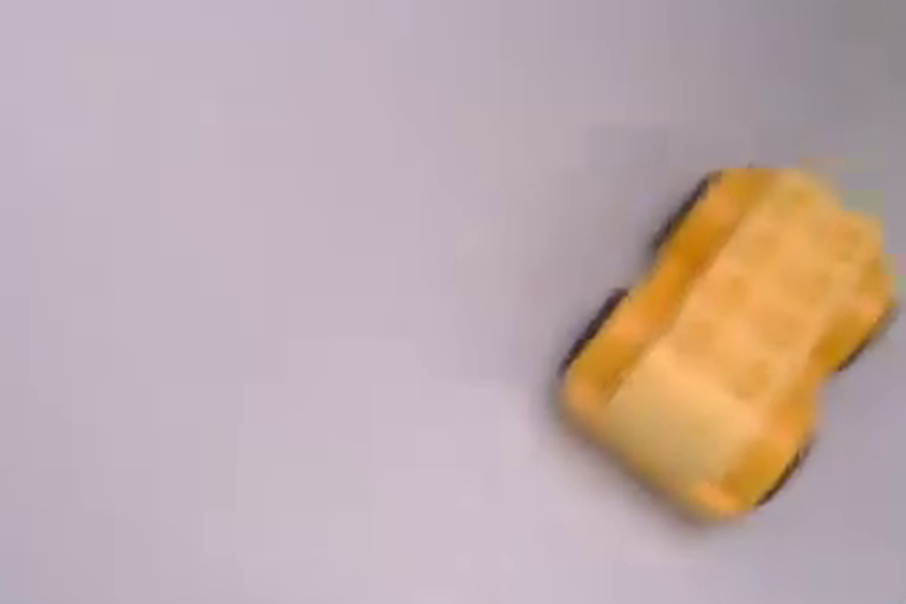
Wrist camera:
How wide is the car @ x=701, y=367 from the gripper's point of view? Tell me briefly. It measures about 5.2 centimetres.
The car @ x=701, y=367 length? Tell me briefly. It's 8.8 centimetres long.
